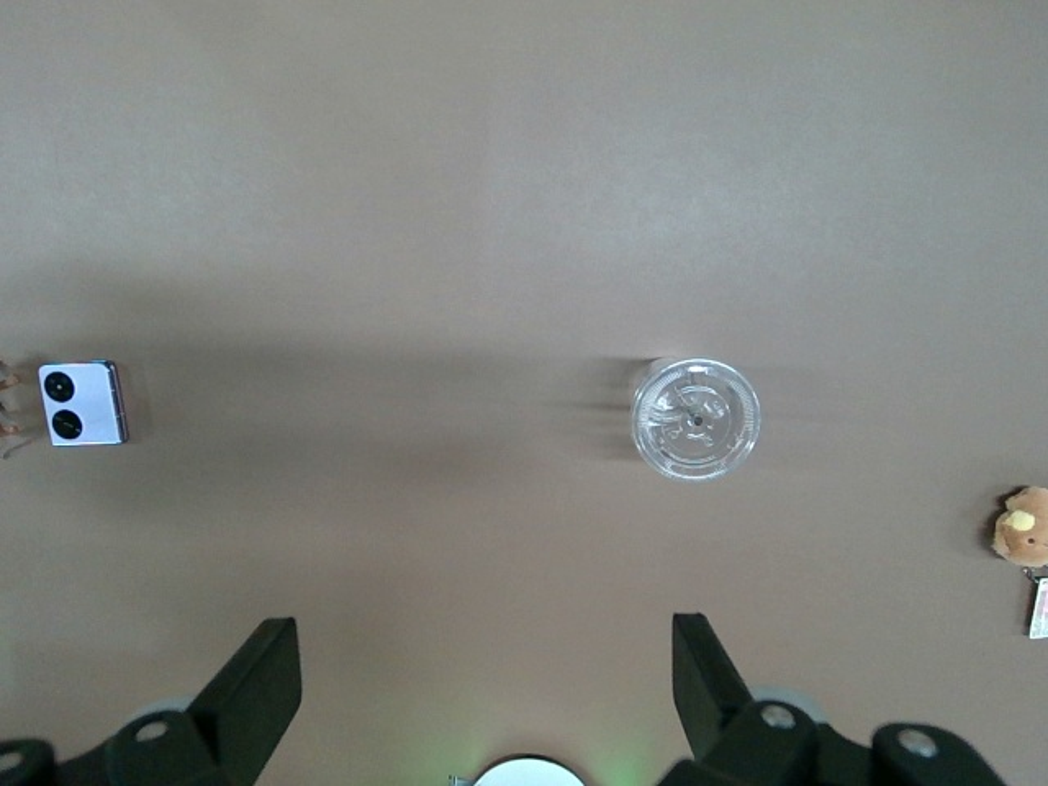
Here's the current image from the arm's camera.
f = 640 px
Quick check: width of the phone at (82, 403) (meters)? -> The real-world width of the phone at (82, 403) is close to 0.08 meters.
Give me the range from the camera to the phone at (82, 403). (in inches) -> From where the picture was taken, the phone at (82, 403) is about 25 inches away.
